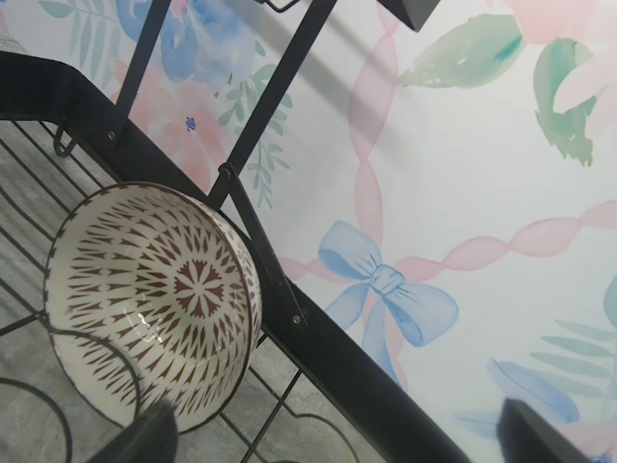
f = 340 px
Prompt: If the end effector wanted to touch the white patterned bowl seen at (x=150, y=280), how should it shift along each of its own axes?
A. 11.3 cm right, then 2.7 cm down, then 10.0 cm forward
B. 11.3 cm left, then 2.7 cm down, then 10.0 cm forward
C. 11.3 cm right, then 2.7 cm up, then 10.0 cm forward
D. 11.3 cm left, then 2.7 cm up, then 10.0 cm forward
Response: B.

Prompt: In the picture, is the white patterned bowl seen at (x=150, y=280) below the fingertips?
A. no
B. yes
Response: A.

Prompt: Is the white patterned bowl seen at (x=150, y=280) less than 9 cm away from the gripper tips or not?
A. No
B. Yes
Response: A.

